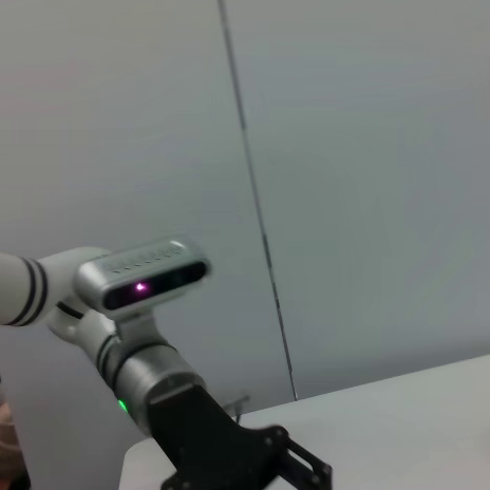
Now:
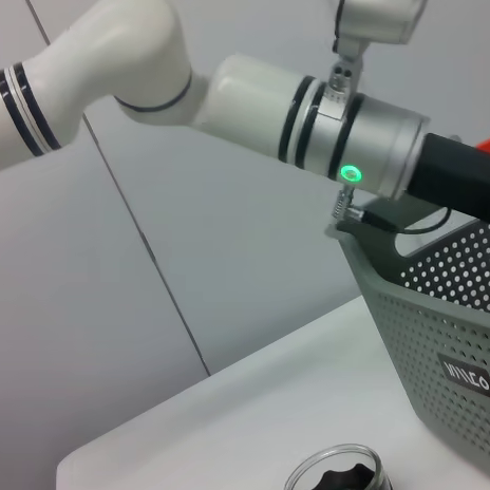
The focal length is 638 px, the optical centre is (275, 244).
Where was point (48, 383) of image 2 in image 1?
hidden
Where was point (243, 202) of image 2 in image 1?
[375, 228]
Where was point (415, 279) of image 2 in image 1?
out of view
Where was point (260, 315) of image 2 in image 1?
[363, 350]
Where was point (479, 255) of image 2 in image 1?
out of view
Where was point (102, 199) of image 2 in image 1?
[233, 194]
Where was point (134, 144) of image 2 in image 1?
[278, 144]
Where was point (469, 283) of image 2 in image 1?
out of view
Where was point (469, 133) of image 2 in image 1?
out of view
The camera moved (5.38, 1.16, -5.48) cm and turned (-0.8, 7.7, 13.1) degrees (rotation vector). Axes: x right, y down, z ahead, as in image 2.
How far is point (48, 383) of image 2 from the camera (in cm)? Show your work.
In image 1: hidden, so can't triangulate
Estimated depth ≈ 87.4 cm
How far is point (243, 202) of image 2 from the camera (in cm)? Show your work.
In image 1: (375, 228)
Lens distortion: small
With the camera's turn undone = (375, 228) rotated by (0.8, -7.7, -13.1) degrees = (282, 207)
Disparity in x = 282 - 243 = 39 px
Pixels from centre = 282 - 275 = 7 px
Depth = (focal length × move right - pixels from centre × move ahead) / disparity = (638 × 5.38 - 7 × (-5.48)) / 39 = (3432.44 - (-38.36)) / 39 = 3470.8 / 39 = 89.0 cm
